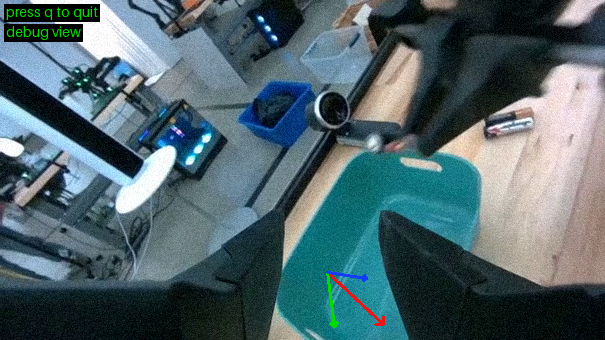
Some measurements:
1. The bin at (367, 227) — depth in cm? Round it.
It's roughly 38 cm from the lens.
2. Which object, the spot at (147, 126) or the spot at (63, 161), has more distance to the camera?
Probably the spot at (147, 126).
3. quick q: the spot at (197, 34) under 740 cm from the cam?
yes
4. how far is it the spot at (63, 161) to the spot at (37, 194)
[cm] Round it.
That's roughly 28 cm.
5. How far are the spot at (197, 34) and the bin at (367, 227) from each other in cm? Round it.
I'd say 357 cm.
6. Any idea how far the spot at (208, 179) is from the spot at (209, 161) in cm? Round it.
Best guess: 27 cm.
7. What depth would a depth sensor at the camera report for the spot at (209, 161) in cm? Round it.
It's about 292 cm away.
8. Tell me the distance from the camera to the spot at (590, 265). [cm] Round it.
25 cm, roughly.
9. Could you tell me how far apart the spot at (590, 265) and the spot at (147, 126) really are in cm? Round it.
Approximately 301 cm.
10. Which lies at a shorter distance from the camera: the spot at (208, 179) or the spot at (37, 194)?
The spot at (37, 194) is closer.
